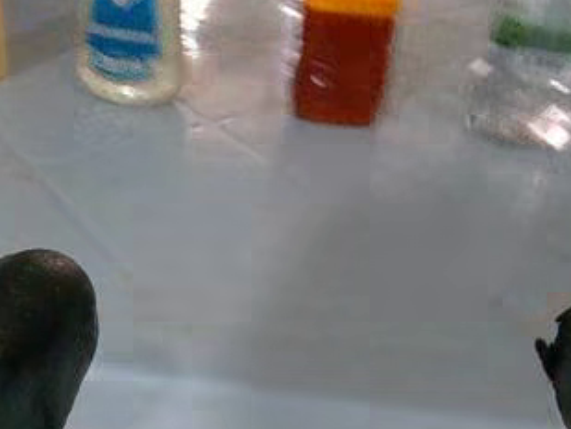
depth at point [366, 426] (centimeters): 21.3
further back: point [85, 98] or point [279, 189]: point [85, 98]
point [213, 49] range from camera (centimeters): 53.9
camera range to point [228, 148] (centimeters): 38.4
